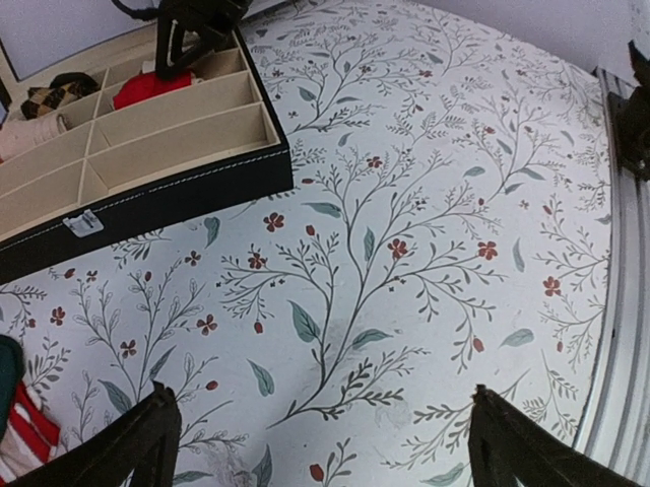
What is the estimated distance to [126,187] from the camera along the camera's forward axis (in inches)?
11.05

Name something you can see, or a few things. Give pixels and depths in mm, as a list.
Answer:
- black divided box (183, 194): 241 mm

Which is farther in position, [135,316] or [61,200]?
[61,200]

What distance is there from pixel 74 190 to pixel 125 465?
284mm

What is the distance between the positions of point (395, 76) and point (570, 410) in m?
0.381

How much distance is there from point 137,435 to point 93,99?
0.368m

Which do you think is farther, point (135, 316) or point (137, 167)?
point (137, 167)

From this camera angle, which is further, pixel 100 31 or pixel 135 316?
pixel 100 31

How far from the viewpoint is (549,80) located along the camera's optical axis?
0.399m

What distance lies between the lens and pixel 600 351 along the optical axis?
0.201 meters

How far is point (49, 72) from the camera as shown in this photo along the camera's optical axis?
317 mm

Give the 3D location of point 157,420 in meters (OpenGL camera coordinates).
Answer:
(-0.046, -0.050, -0.080)

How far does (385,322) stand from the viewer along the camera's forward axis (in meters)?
0.222

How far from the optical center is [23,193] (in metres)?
0.238

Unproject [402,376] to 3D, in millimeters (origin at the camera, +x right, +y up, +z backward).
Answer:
(51, -87, -203)

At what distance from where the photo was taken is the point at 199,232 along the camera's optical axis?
26.1 centimetres

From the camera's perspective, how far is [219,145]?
11.56 inches

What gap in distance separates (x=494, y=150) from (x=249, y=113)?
0.777 ft
